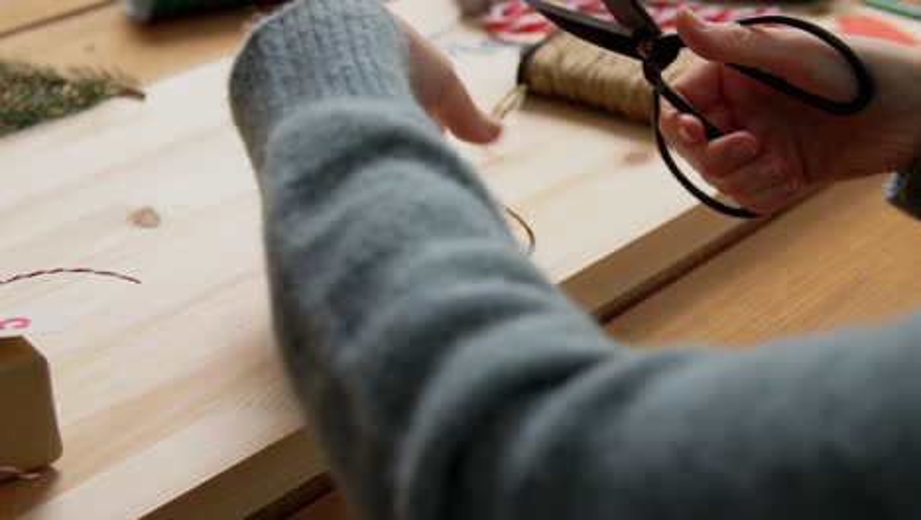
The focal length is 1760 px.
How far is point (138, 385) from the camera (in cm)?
77.8
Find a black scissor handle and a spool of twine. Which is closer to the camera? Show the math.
Black scissor handle: pixel (764, 79), depth ≈ 85.5 cm
Spool of twine: pixel (593, 75), depth ≈ 98.2 cm
Compare the depths: 85.5 < 98.2
Answer: black scissor handle
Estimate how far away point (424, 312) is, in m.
0.589
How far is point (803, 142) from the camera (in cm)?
88.9
